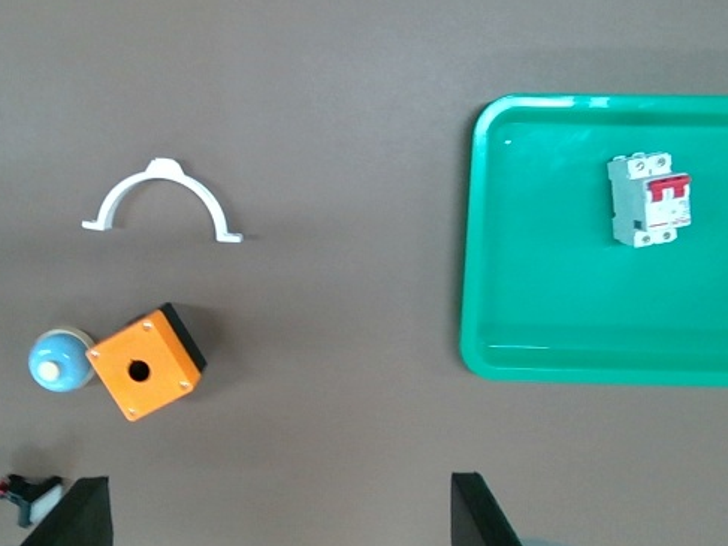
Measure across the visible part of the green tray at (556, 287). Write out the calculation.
Physical span: about 26.6 cm
Edge pixels: (625, 383), (629, 95)
Span in pixels = sqrt((629 - 625)^2 + (383 - 95)^2) = 288 px
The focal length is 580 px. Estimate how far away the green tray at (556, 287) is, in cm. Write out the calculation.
Distance = focal length * physical span / span in pixels = 580 * 26.6 / 288 = 53.6 cm
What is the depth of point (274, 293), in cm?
57.5
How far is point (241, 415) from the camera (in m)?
0.60
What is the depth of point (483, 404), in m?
0.59
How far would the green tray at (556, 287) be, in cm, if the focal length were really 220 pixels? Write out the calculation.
Distance = focal length * physical span / span in pixels = 220 * 26.6 / 288 = 20.3 cm
